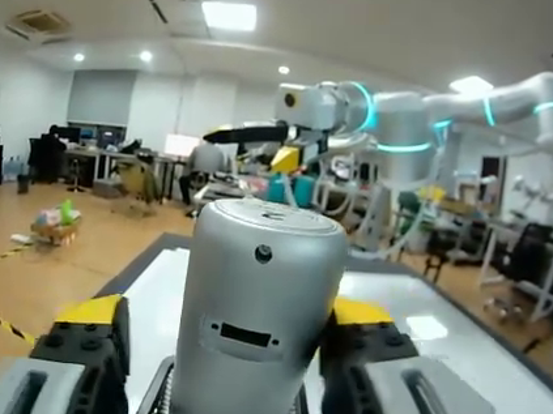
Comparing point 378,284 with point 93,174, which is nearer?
point 378,284

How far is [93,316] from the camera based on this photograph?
7.4 cm

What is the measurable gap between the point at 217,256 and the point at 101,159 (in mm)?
5229

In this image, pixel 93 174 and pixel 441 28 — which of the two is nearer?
pixel 441 28

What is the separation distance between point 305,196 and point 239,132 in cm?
115.6

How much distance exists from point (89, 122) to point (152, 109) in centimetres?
137.6

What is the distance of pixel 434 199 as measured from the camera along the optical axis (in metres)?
4.186

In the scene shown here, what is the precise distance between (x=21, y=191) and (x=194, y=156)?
9.487 ft

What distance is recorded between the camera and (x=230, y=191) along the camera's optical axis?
1.575 m

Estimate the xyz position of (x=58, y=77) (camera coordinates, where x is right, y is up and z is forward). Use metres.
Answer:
(-4.292, 2.558, 3.803)

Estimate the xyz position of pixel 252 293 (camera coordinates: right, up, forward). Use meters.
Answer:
(-0.005, -0.022, 0.069)

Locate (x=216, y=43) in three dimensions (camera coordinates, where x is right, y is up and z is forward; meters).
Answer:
(-0.776, 2.289, 3.333)

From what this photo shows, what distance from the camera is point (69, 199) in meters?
3.309

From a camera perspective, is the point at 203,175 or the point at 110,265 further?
the point at 203,175

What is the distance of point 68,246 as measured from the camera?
193.5 cm

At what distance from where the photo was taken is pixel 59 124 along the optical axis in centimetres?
421.6

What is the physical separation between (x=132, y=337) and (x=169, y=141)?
175.36 inches

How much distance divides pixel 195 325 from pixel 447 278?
3.542 metres

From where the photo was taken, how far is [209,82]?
4.476 m

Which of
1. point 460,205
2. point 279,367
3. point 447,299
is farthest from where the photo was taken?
point 460,205

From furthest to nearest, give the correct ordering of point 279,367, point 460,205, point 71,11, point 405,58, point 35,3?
1. point 460,205
2. point 405,58
3. point 71,11
4. point 35,3
5. point 279,367

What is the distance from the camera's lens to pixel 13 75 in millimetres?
2652

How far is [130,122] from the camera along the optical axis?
4.441 metres
